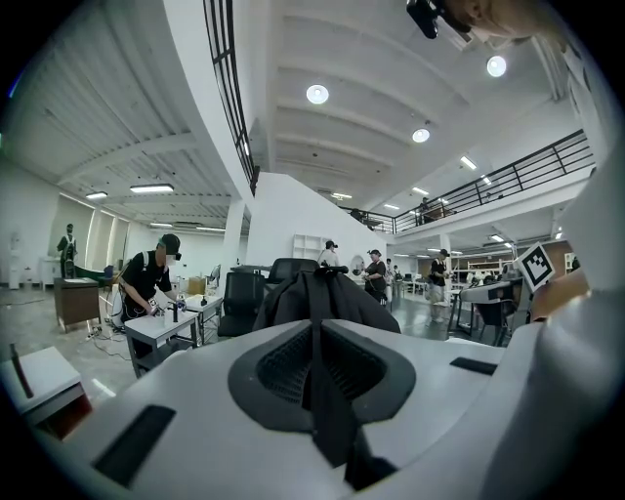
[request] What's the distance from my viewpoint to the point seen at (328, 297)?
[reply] 0.8 feet.
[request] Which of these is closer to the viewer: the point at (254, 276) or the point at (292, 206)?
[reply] The point at (254, 276).
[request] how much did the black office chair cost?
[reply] can't tell from the photo
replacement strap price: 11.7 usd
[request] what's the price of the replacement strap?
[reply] 11.7 usd
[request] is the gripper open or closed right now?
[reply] can't tell, its jaws aren't clearly visible
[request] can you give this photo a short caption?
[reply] people working in a big white workshop
